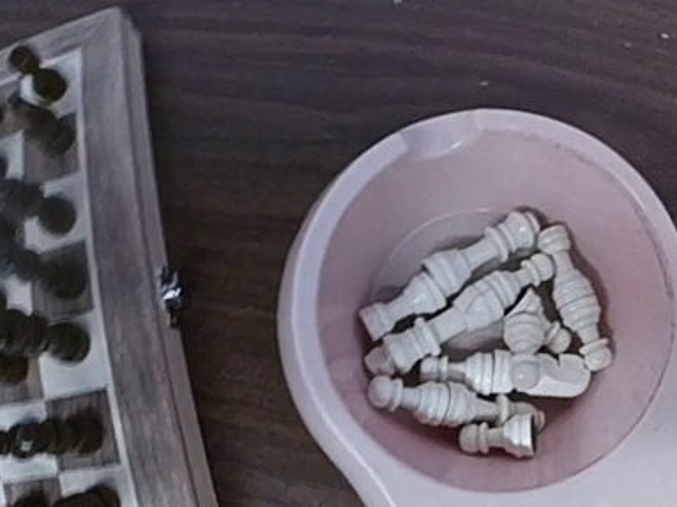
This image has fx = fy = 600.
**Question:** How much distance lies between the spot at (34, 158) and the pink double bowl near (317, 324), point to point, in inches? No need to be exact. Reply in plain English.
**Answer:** The estimated distance from the pink double bowl near (317, 324) to the spot at (34, 158) is 6 in.

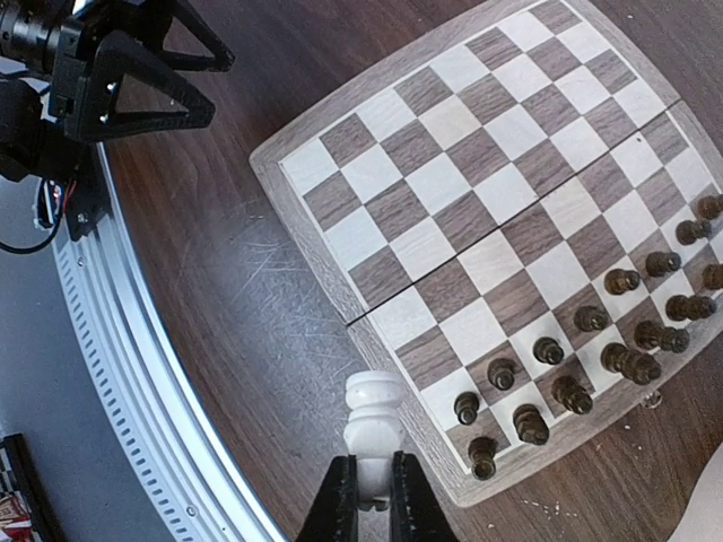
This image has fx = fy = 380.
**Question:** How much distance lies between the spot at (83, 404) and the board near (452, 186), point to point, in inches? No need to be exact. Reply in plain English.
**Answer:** The estimated distance from the board near (452, 186) to the spot at (83, 404) is 17 in.

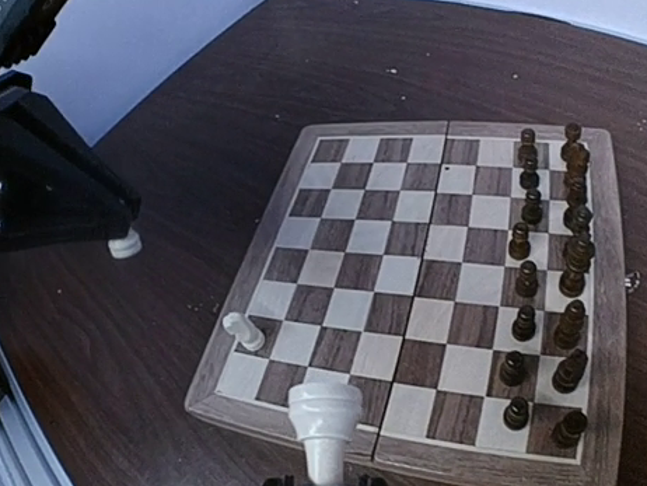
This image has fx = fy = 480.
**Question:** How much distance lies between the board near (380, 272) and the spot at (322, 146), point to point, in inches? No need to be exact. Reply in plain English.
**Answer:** The estimated distance from the spot at (322, 146) to the board near (380, 272) is 6 in.

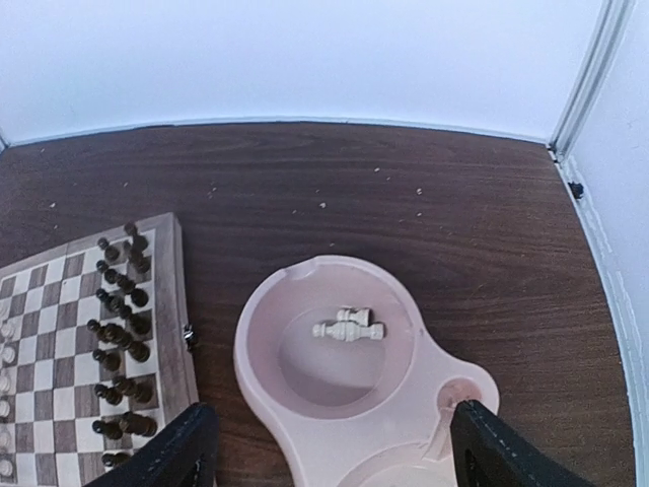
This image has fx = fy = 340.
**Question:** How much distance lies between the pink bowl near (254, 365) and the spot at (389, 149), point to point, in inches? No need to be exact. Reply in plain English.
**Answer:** The estimated distance from the spot at (389, 149) to the pink bowl near (254, 365) is 13 in.

